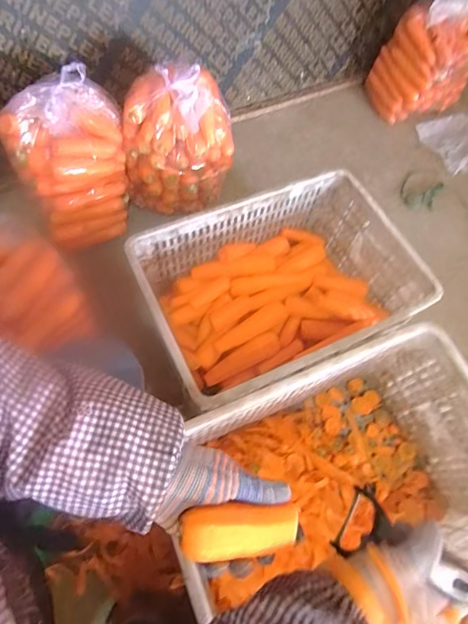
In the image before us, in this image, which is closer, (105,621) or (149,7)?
(105,621)

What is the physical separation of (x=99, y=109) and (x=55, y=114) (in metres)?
0.097

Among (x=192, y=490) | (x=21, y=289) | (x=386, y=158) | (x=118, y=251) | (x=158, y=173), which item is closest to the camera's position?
(x=192, y=490)

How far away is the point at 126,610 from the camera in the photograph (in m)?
0.678

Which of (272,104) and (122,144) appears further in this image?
(272,104)

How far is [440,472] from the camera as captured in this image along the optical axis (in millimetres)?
765

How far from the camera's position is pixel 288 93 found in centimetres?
118.6

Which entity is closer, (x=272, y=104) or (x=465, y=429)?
(x=465, y=429)

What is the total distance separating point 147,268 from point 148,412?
500 mm

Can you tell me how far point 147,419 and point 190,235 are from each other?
0.489 m

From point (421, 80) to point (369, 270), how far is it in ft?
2.008

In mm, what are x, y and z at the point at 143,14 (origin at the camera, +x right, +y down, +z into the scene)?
(-209, -691, 867)

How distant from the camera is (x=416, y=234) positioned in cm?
105.2

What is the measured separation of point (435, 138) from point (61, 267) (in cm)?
113.1

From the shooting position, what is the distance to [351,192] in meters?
0.806

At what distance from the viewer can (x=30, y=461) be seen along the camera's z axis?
308 mm

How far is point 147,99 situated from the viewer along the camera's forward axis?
29.24 inches

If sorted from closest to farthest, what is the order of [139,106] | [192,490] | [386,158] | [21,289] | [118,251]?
[192,490], [21,289], [139,106], [118,251], [386,158]

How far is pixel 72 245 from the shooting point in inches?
35.60

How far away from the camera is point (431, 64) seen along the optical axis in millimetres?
1004

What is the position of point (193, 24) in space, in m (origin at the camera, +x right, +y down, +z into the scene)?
(-0.101, -0.715, 0.934)

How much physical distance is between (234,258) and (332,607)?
26.09 inches

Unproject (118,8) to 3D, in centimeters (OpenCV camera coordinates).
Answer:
(-26.1, -68.7, 84.5)
